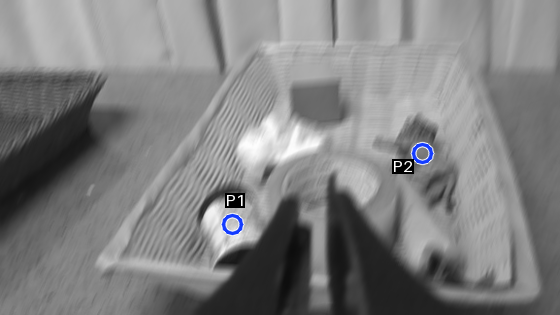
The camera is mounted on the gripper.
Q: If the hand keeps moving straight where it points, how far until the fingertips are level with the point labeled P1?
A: 212 mm more.
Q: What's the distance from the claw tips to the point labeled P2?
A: 373 mm in a straight line.
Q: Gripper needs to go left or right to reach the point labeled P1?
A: Left, that's it.
